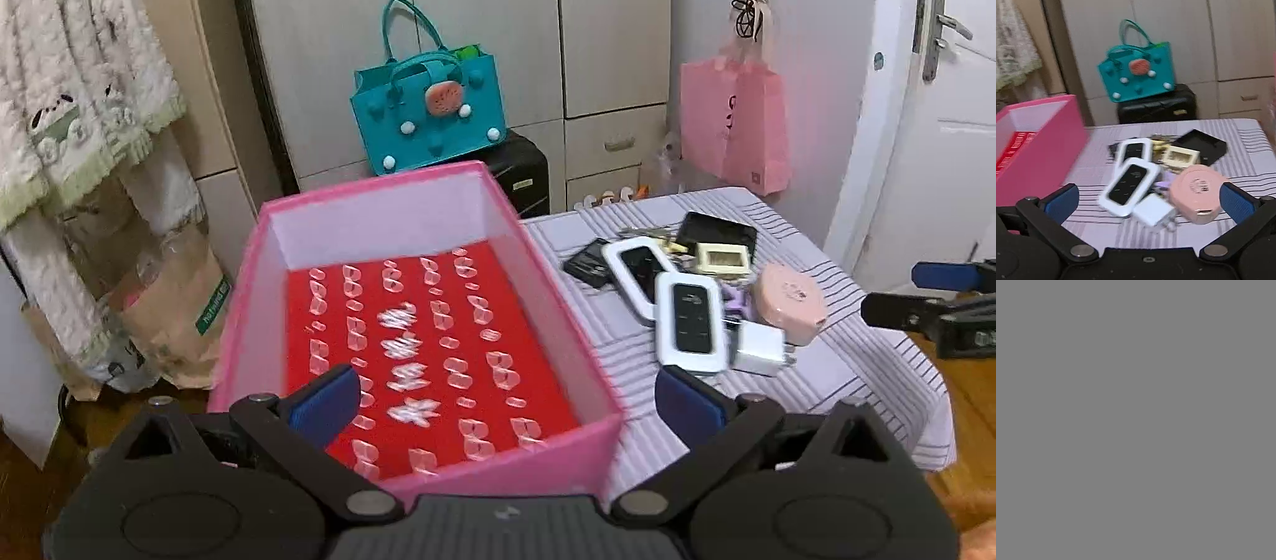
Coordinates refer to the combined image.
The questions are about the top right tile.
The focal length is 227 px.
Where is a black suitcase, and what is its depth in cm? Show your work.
Position in the image: (1158, 105)
Endpoints: (1116, 106), (1196, 101)
Apparent size = √((1196 − 1116)² + (106 − 101)²) = 80 px
Real size ≈ 35.6 cm
Depth = focal length × real size ÷ apparent size = 227 × 35.6 ÷ 80 = 101.0 cm
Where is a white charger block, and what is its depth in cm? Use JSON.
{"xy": [1153, 210], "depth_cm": 27.7}
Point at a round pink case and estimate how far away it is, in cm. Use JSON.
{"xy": [1196, 191], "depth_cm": 27.6}
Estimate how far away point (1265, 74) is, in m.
1.073
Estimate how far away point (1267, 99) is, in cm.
114.1
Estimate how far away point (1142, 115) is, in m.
0.990
